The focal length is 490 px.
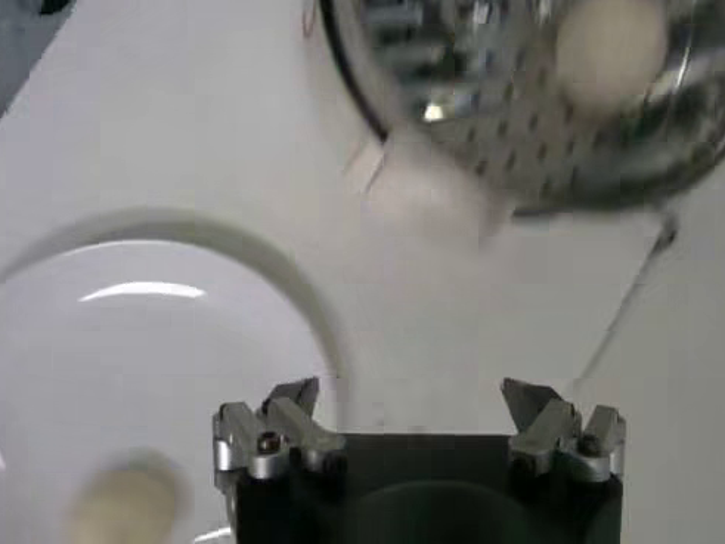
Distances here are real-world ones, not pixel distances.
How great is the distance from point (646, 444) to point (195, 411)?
0.514m

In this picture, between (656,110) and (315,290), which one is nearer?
(656,110)

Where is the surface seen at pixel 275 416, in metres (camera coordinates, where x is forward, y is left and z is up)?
(0.172, 0.030, -0.050)

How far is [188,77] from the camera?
424 mm

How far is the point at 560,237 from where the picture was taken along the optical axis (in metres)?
0.517

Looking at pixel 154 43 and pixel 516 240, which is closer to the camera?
pixel 154 43

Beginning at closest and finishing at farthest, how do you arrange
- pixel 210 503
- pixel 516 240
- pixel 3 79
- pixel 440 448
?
pixel 440 448 → pixel 210 503 → pixel 516 240 → pixel 3 79

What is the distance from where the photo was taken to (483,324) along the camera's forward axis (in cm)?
50.5

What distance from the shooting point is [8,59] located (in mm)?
827

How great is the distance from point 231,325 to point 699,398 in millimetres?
565

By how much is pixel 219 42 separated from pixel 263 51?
0.037 m

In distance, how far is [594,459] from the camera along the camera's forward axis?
142mm

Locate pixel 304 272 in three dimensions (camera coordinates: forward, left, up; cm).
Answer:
(46.0, 5.3, -0.1)

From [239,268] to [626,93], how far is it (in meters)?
0.333

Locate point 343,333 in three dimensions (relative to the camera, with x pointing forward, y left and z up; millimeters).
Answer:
(473, 18, -59)

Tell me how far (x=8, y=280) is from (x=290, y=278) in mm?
216

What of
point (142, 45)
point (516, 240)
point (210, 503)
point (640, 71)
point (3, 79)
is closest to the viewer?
point (640, 71)

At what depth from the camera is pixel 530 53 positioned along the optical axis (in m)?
0.335

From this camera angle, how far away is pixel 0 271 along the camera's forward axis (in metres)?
0.403

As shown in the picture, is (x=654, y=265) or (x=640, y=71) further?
(x=654, y=265)

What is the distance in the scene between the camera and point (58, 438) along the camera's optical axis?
41.9 centimetres

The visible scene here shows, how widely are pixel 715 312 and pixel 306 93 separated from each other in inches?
21.47

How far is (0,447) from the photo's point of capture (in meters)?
0.409
